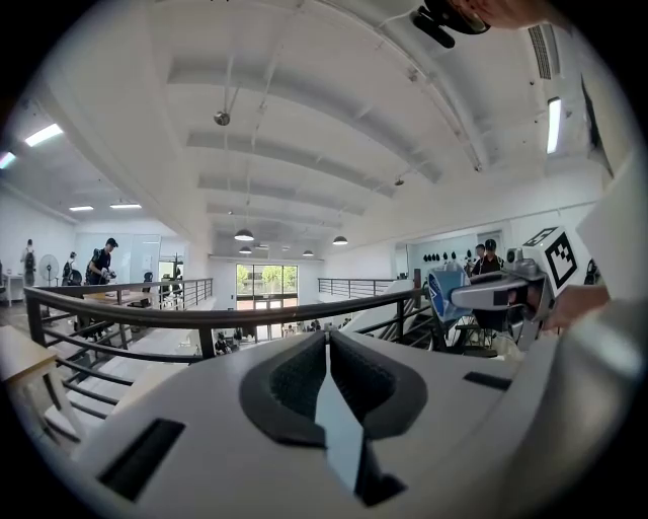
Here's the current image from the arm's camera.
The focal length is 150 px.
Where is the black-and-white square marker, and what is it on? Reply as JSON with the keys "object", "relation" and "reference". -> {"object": "black-and-white square marker", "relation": "on", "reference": "white panel"}
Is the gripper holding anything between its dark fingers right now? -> No, nothing visible
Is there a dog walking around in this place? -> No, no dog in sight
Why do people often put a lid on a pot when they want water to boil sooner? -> The lid traps heat and steam, so the water warms up faster.
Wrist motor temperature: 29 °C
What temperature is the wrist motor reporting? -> The wrist motor is reporting 29 °C.
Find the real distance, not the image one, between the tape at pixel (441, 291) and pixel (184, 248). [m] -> Around 5.40 meters.
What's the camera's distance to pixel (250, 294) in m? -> Around 5.53 meters.
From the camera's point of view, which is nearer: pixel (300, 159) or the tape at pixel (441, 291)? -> The tape at pixel (441, 291).
